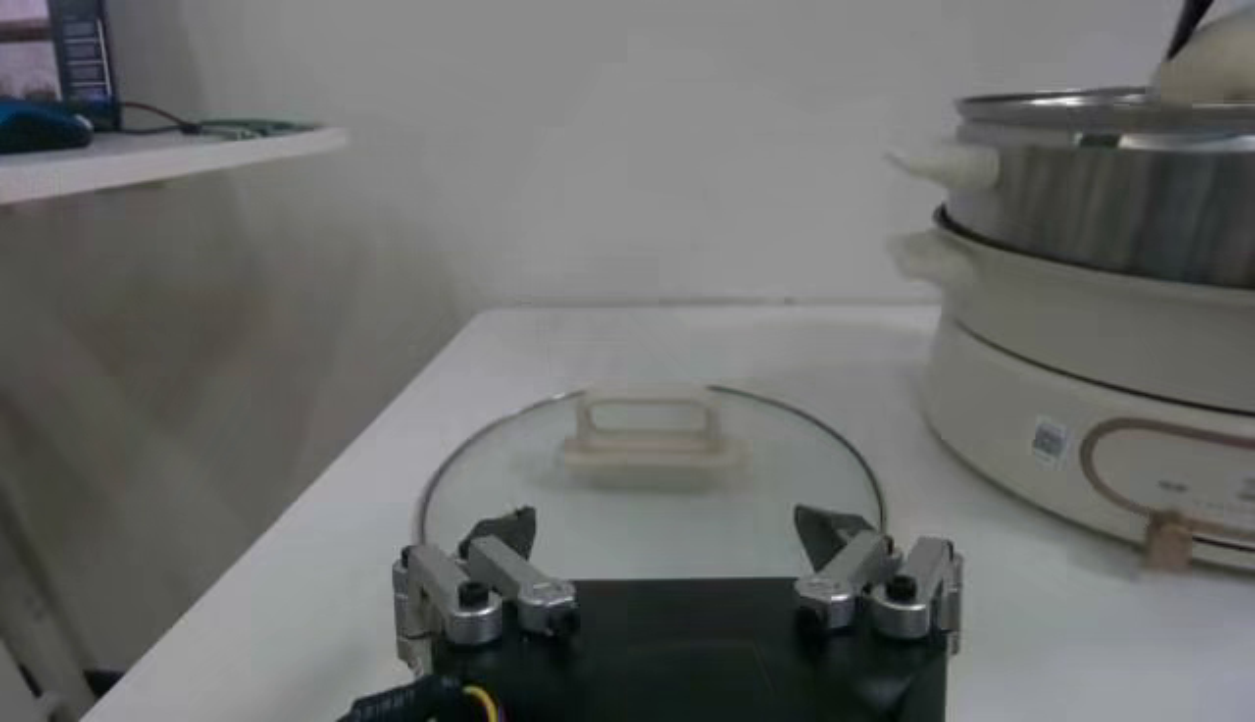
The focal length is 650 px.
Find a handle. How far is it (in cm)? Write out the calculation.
Location: (961, 165)
Edge pixels: (895, 165), (999, 165)
Size in pixels = 999 − 895 = 104 px
Real size ≈ 5.5 cm
Distance = focal length × real size ÷ size in pixels = 650 × 5.5 ÷ 104 = 34.4 cm
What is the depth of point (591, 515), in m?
0.389
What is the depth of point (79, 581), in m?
1.048
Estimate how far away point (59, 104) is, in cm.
64.4
